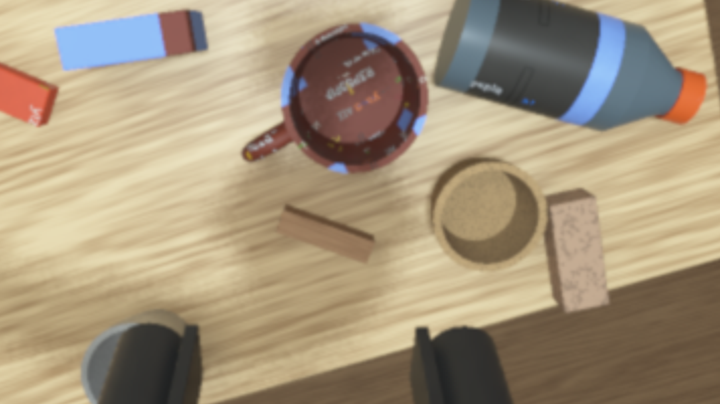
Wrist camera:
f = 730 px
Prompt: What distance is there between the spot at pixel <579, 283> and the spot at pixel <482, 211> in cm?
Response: 7

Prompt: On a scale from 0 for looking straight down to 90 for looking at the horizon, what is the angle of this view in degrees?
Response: 13

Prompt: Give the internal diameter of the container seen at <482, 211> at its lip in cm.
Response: 6

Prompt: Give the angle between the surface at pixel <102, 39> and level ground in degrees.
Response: 0

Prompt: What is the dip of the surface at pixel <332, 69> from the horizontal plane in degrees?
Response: 0

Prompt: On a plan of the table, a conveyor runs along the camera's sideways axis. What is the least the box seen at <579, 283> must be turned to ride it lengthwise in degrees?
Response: 78

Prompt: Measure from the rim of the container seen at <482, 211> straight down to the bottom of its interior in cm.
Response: 4

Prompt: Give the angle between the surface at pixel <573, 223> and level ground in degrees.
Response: 0

